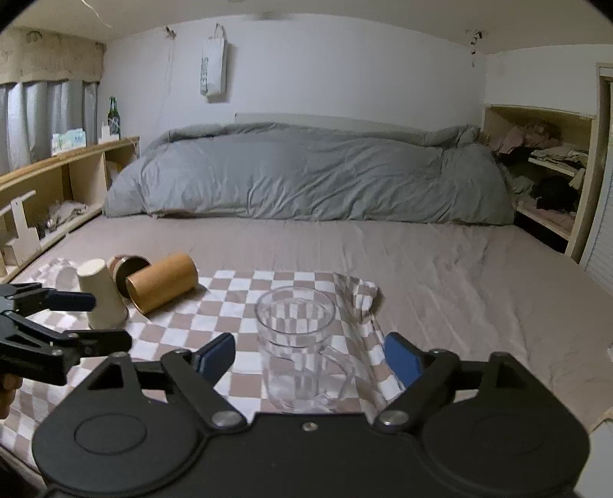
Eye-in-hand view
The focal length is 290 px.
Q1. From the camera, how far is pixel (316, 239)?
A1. 0.913 meters.

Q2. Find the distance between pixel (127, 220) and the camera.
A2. 0.954 meters.

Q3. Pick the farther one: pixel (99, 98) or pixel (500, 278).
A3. Pixel (99, 98).

